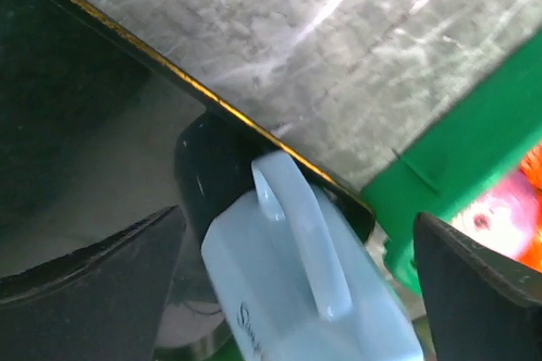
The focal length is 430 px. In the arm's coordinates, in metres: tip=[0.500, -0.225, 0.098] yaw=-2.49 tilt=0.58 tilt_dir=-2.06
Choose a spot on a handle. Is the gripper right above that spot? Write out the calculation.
Handle: at (286, 197)
Going straight down, the gripper lands at: (223, 123)
Gap right in the image ≈ 0.007 m
Gap up in the image ≈ -0.012 m
Image right, in the arm's axes = (cos(yaw), sin(yaw)) = (cos(-2.49), sin(-2.49)) = (-0.795, -0.606)
Image up, in the arm's axes = (-sin(yaw), cos(yaw)) = (0.606, -0.795)
Move = gap right × image right + gap up × image up = 0.007 × (-0.795, -0.606) + (-0.012) × (0.606, -0.795) = (-0.013, 0.005) m
Target = tip + move = (0.500, -0.225) + (-0.013, 0.005) = (0.487, -0.220) m
Length of the move = √((-0.013)² + 0.005²) = 0.014 m
Lined up (within 0.02 m)? 0.014 < 0.02, so yes
